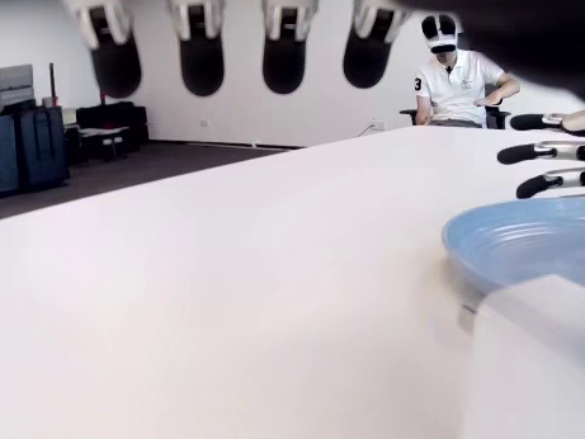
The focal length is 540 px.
[INFO] camera depth of the spot at (372, 409): 0.165 m.
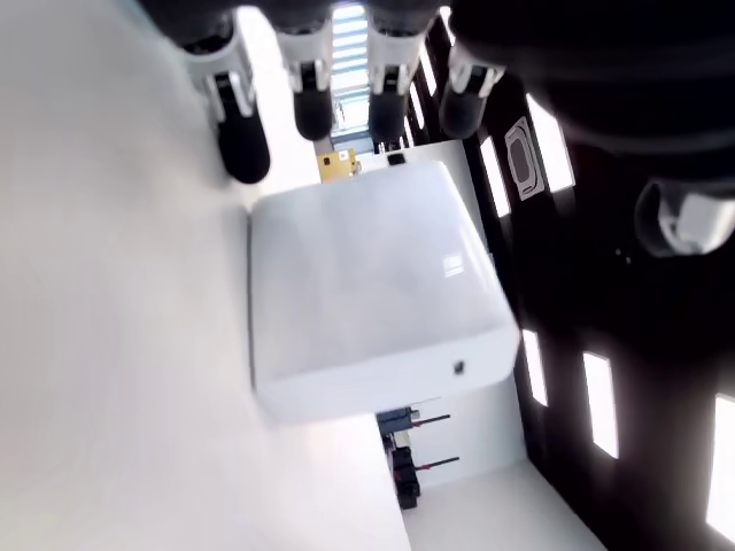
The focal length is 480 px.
[INFO] camera depth of the spot at (69, 354): 0.044 m.
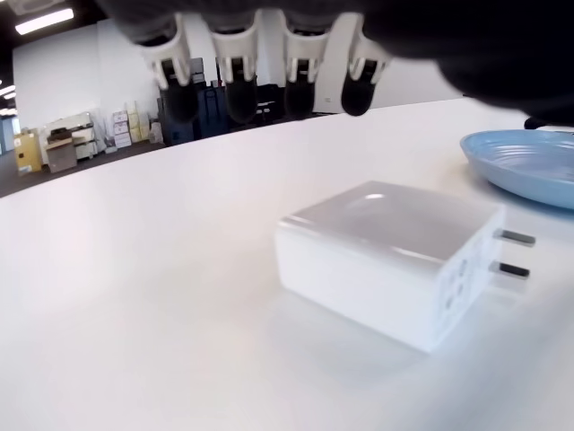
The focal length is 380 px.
[INFO] camera depth of the spot at (353, 330): 0.111 m.
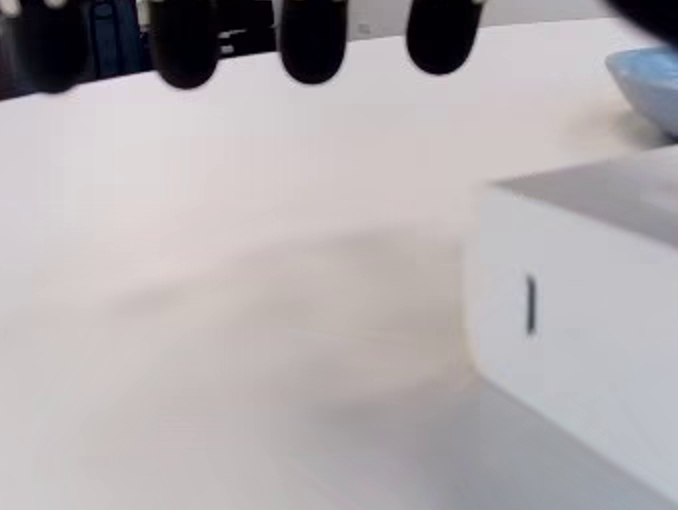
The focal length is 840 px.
[INFO] camera depth of the spot at (623, 75): 0.241 m.
